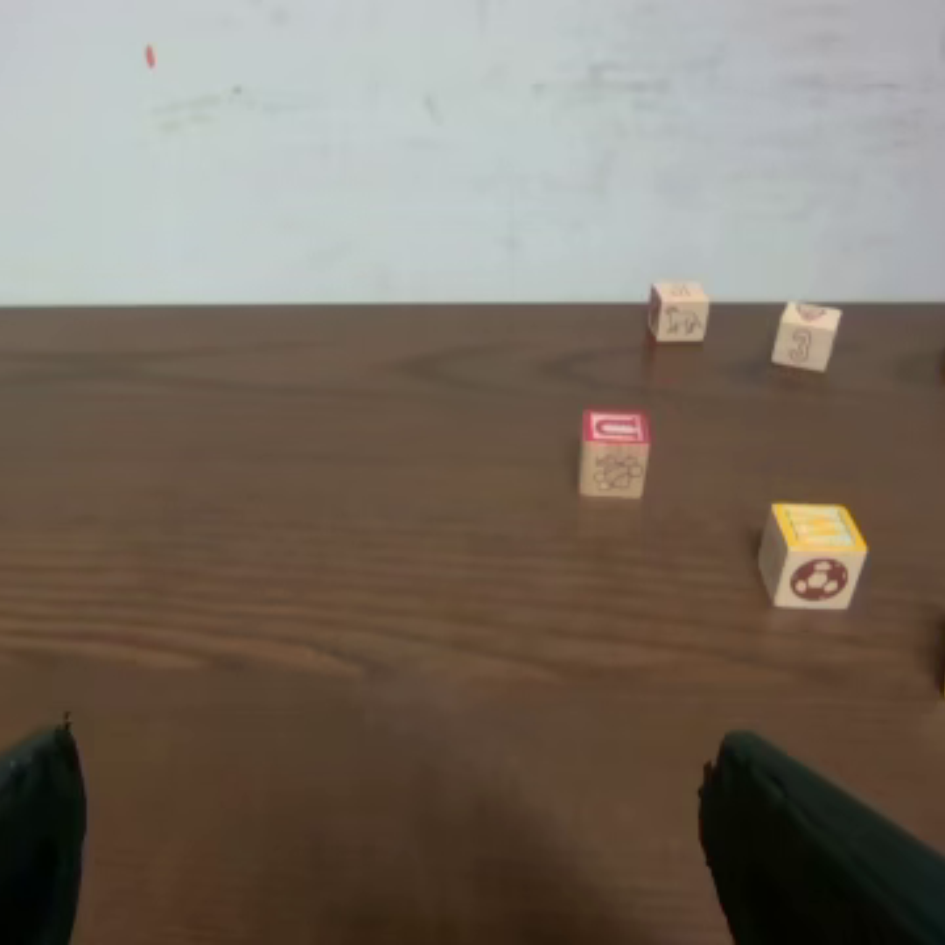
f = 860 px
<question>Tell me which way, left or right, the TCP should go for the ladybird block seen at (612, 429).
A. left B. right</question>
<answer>B. right</answer>
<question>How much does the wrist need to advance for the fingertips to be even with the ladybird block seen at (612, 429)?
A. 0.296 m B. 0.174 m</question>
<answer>A. 0.296 m</answer>
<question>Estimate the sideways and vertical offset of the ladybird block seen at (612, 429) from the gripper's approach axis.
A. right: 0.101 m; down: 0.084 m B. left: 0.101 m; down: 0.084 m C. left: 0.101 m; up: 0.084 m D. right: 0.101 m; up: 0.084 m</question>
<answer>A. right: 0.101 m; down: 0.084 m</answer>
